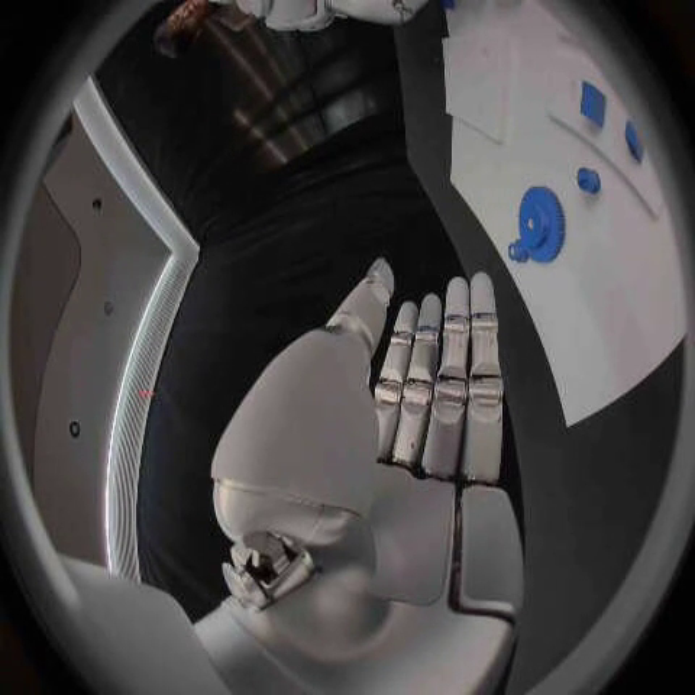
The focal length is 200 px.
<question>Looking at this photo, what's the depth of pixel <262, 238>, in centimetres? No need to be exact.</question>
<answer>124 centimetres, roughly.</answer>
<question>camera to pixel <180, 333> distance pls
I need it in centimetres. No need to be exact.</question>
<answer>Estimated at 120 centimetres.</answer>
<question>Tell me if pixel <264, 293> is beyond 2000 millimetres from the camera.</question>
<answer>Nope.</answer>
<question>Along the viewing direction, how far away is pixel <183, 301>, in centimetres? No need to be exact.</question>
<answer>Roughly 134 centimetres.</answer>
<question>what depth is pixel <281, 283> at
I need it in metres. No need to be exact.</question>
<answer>Looks like 1.02 metres.</answer>
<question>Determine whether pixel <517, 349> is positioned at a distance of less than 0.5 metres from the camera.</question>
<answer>Yep.</answer>
